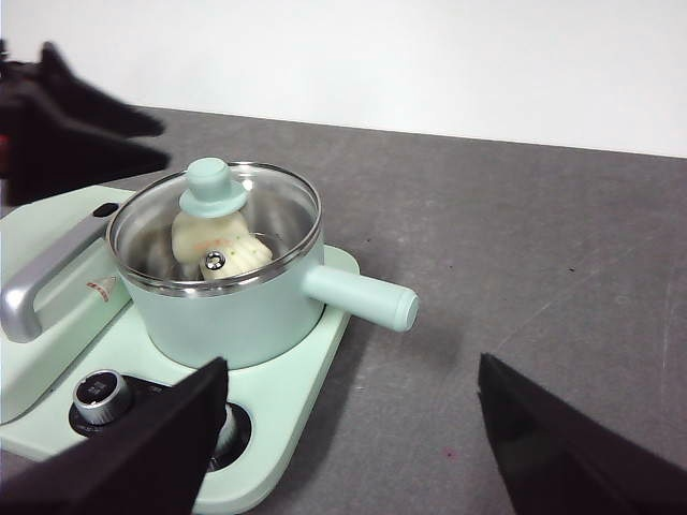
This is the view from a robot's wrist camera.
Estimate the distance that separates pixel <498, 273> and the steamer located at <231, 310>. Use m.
I get 0.314 meters.
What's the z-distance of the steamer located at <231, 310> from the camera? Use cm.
33.0 centimeters, roughly.
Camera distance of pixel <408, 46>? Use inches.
Close to 28.6 inches.
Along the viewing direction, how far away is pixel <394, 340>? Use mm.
About 461 millimeters from the camera.
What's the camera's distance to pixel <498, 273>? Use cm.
Roughly 52.9 centimeters from the viewpoint.
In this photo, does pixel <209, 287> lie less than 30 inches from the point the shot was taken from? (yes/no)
yes
